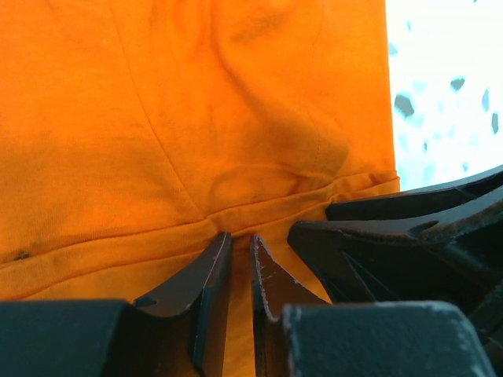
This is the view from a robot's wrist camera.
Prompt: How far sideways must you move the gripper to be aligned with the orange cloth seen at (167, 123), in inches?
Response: 1.1 in to the left.

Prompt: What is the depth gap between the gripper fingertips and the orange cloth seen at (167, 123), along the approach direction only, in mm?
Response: 24 mm.

